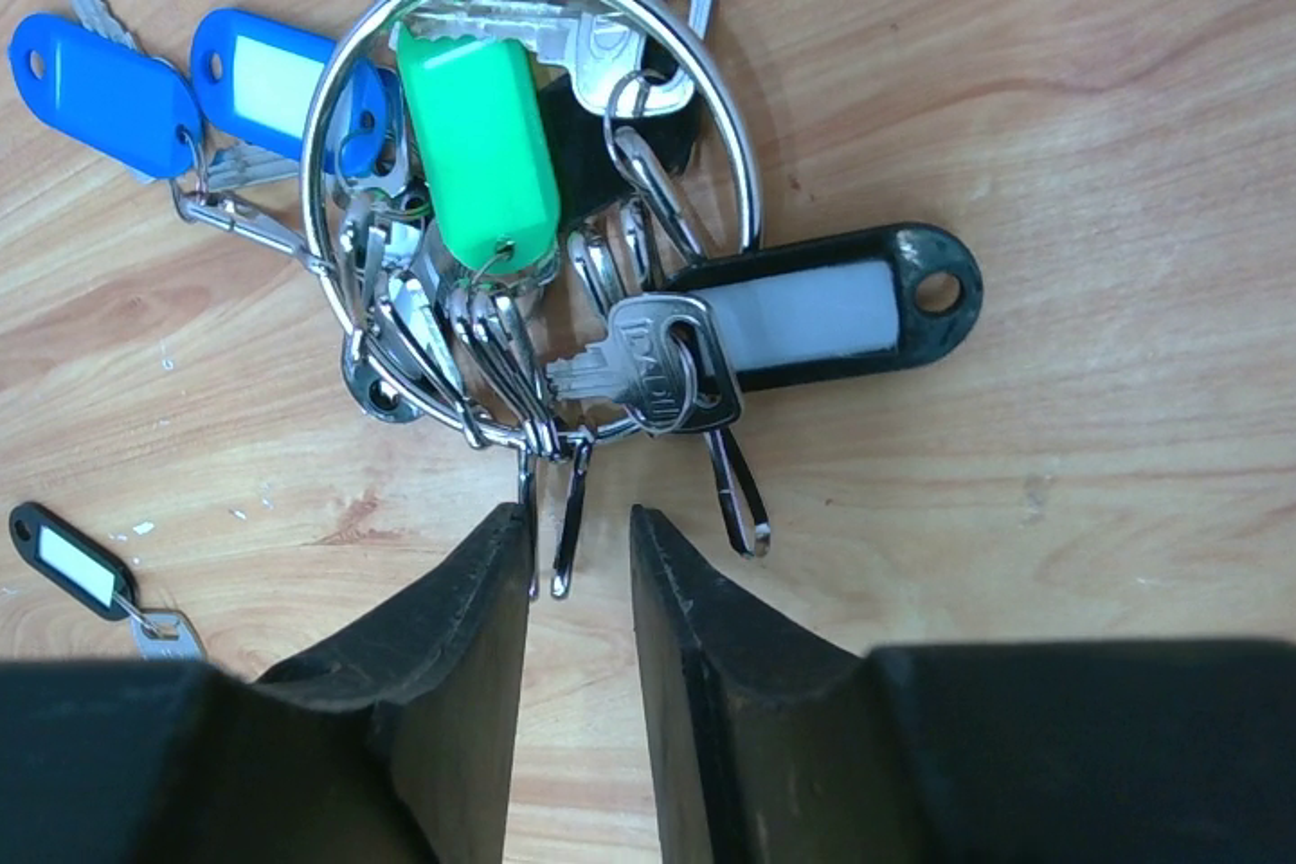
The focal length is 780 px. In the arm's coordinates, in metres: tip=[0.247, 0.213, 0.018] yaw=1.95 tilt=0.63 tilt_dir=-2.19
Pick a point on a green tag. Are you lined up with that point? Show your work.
Green tag: at (467, 80)
Going straight down, the gripper lands at: (564, 515)
Error right in the image ≈ -0.012 m
Error up in the image ≈ 0.078 m
Image right, in the arm's axes = (cos(yaw), sin(yaw)) = (cos(1.95), sin(1.95)) = (-0.370, 0.929)
Image up, in the arm's axes = (-sin(yaw), cos(yaw)) = (-0.929, -0.370)
Move = error right × image right + error up × image up = -0.012 × (-0.370, 0.929) + 0.078 × (-0.929, -0.370) = (-0.068, -0.040) m
Goal = tip + move = (0.247, 0.213) + (-0.068, -0.040) = (0.179, 0.173) m
Length of the move = √((-0.068)² + (-0.040)²) = 0.079 m
Lined up (within 0.02 m)? 0.079 ≥ 0.02, so no
